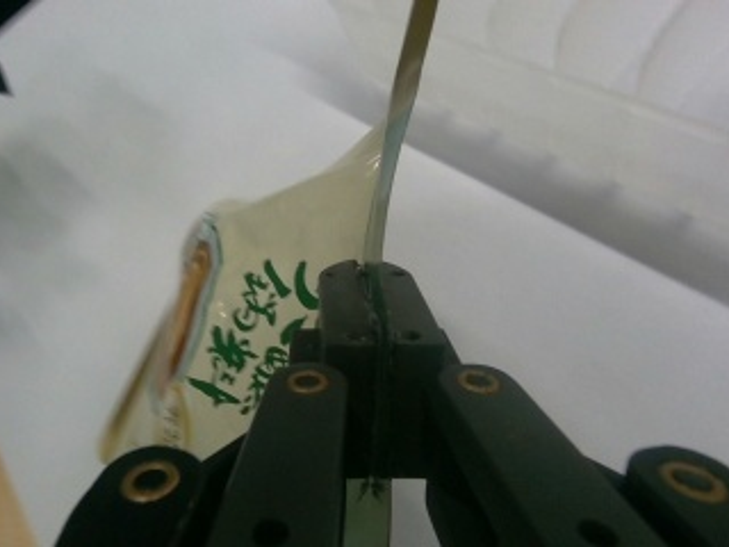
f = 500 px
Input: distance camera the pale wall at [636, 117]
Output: Roughly 15.2 centimeters.
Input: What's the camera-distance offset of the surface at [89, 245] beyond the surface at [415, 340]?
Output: Roughly 16.6 centimeters.
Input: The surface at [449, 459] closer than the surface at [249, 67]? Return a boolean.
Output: True
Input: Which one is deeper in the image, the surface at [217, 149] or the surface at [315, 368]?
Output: The surface at [217, 149].
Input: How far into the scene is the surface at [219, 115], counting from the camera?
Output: Roughly 26.5 centimeters.
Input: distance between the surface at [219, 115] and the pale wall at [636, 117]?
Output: Roughly 19.9 centimeters.
